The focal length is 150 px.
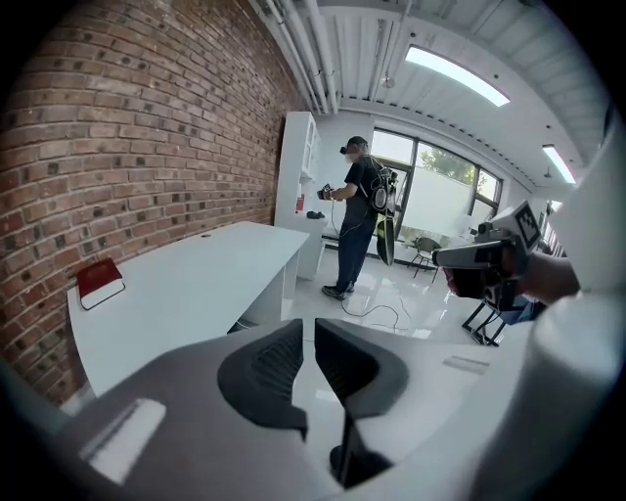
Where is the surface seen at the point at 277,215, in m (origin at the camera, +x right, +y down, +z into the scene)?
(-0.362, -0.378, 1.664)

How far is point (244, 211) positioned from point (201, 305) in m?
1.01

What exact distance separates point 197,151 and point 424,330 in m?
2.33

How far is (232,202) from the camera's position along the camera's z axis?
3.330 feet

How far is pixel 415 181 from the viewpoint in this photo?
2517 mm

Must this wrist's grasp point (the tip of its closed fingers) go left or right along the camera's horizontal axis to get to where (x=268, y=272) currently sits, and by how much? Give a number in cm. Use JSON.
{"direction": "left", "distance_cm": 15.8}

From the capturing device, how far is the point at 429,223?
2698 millimetres

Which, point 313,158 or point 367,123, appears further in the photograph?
point 367,123

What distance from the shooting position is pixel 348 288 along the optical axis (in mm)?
1665

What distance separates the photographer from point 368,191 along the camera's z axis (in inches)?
47.31

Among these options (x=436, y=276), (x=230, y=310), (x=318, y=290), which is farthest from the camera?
(x=436, y=276)

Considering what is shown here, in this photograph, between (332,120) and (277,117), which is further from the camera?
(332,120)

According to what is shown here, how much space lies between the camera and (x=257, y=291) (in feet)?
1.41

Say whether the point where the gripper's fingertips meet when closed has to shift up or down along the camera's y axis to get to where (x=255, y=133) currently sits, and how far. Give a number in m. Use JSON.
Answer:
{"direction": "up", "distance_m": 1.011}

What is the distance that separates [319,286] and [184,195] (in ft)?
5.12

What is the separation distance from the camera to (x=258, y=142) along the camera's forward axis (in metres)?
1.09

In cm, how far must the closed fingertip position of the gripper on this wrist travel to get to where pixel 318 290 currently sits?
161.8

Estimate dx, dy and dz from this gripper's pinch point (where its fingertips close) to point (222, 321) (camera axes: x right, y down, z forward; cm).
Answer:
(-21.2, 12.0, 19.1)

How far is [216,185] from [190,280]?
2.259 feet

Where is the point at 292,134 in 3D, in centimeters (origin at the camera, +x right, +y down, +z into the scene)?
(-16.3, -119.4, 131.8)

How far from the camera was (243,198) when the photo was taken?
1.13 m

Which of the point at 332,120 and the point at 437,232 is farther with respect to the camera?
the point at 437,232

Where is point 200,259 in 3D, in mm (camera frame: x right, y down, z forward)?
(-450, 47, 532)

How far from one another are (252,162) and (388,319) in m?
1.96

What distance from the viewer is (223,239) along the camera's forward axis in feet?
2.51

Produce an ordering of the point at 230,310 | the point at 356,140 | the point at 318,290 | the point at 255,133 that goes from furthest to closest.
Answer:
the point at 318,290, the point at 356,140, the point at 255,133, the point at 230,310

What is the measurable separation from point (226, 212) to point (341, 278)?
1.24 meters
